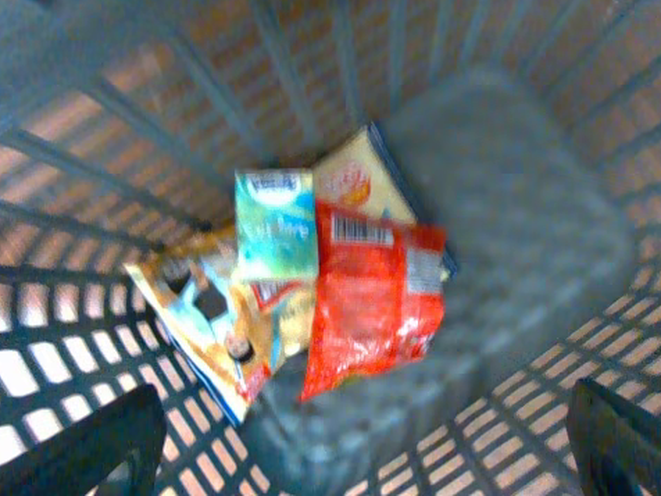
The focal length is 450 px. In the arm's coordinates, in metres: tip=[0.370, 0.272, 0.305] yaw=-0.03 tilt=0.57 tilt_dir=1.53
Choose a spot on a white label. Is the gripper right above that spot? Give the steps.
White label: pixel (421, 260)
Spot straight below the gripper: (365, 332)
Offset right in the image: about 0.039 m
Offset up in the image: about 0.051 m
Image right, in the arm's axes = (cos(yaw), sin(yaw)) = (cos(-0.03), sin(-0.03)) = (1.000, -0.030)
Image up, in the arm's axes = (-sin(yaw), cos(yaw)) = (0.030, 1.000)
Move = offset right * image right + offset up * image up = 0.039 * (1.000, -0.030) + 0.051 * (0.030, 1.000) = (0.041, 0.050) m
Target = tip + move = (0.370, 0.272) + (0.041, 0.050) = (0.411, 0.322) m
Length of the move = sqrt(0.041^2 + 0.050^2) = 0.065 m
Lined up (within 0.02 m)? 0.065 >= 0.02, so no
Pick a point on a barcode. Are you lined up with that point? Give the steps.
Barcode: pixel (354, 231)
Spot straight below the gripper: (365, 332)
Offset right in the image: about -0.008 m
Offset up in the image: about 0.070 m
Image right, in the arm's axes = (cos(yaw), sin(yaw)) = (cos(-0.03), sin(-0.03)) = (1.000, -0.030)
Image up, in the arm's axes = (-sin(yaw), cos(yaw)) = (0.030, 1.000)
Move = offset right * image right + offset up * image up = -0.008 * (1.000, -0.030) + 0.070 * (0.030, 1.000) = (-0.006, 0.070) m
Target = tip + move = (0.370, 0.272) + (-0.006, 0.070) = (0.364, 0.342) m
Length of the move = sqrt((-0.006)^2 + 0.070^2) = 0.070 m
Lined up (within 0.02 m)? 0.070 >= 0.02, so no
